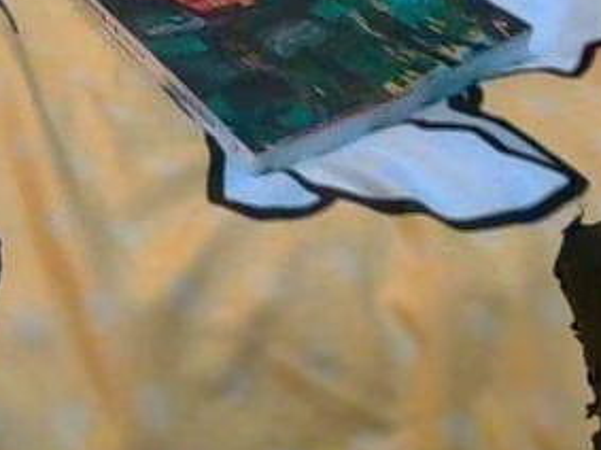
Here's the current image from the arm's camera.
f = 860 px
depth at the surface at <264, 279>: 252 millimeters
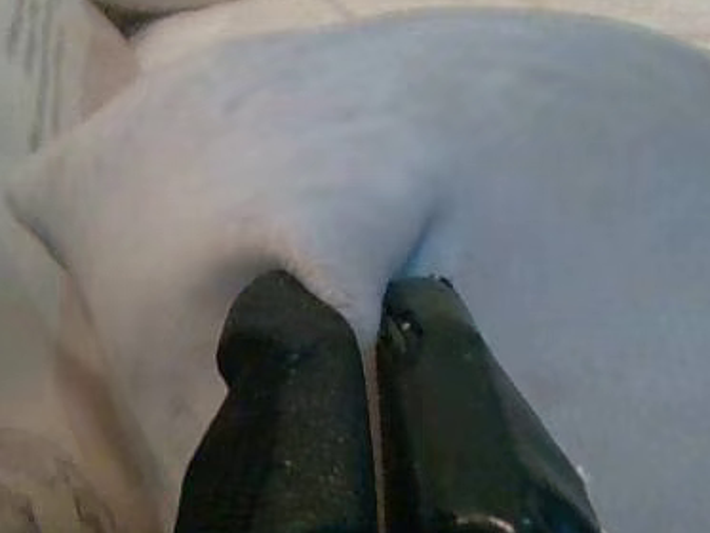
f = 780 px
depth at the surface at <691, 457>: 103 millimeters
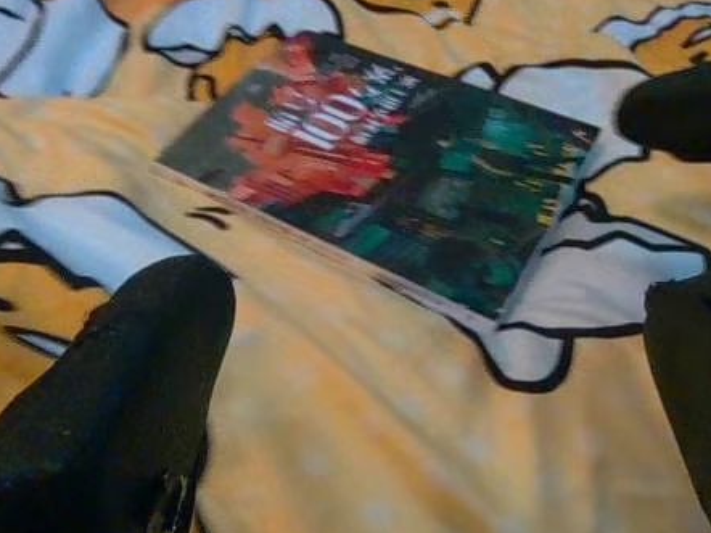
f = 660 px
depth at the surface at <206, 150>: 353 millimeters
